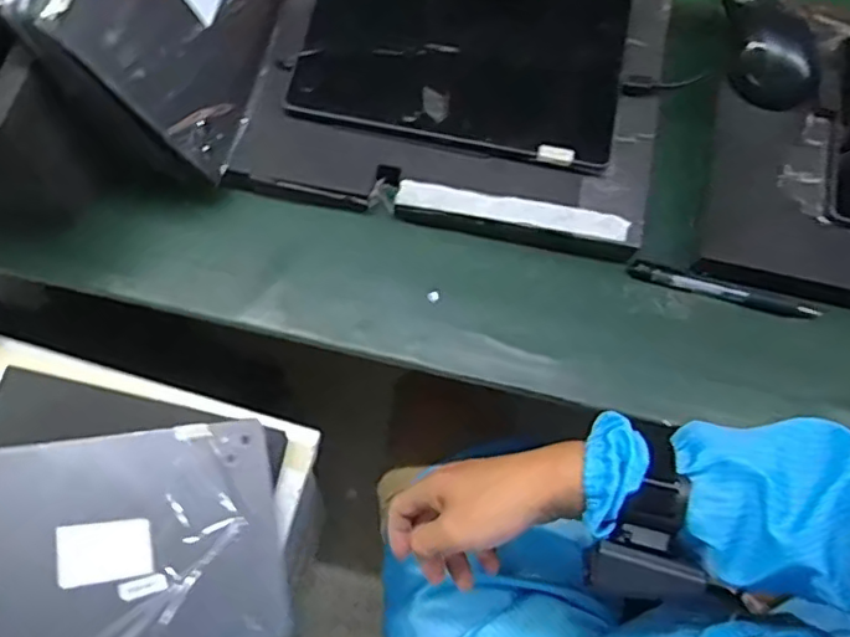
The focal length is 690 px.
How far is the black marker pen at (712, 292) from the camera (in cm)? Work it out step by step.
Opposite edges: (626, 266), (819, 317)
Actual size parallel to the image plane ≈ 14.8 cm
Size in pixels = √((819 - 626)² + (317 - 266)²) = 200 px
Distance = focal length × actual size / size in pixels = 690 × 14.8 / 200 = 51.1 cm
